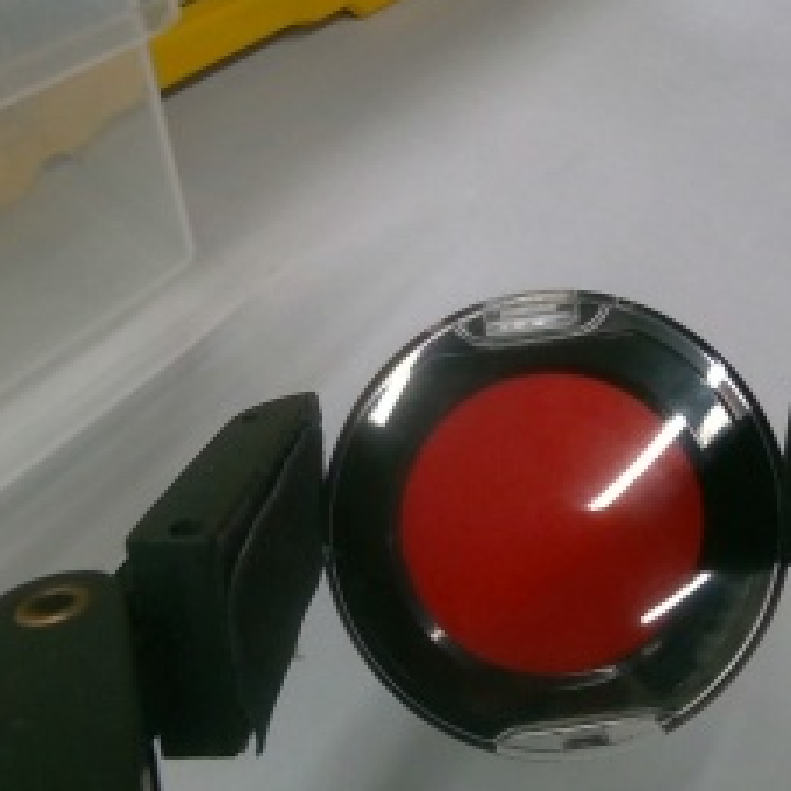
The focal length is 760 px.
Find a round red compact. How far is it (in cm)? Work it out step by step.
Pixel: (551, 519)
Endpoints: (554, 292), (554, 754)
Size in pixels = 754 - 292 = 462 px
True size ≈ 5.2 cm
Distance from the camera = focal length × true size / size in pixels = 760 × 5.2 / 462 = 8.6 cm
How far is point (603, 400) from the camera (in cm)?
8.6
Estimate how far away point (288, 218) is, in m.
0.227
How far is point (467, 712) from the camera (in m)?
0.083
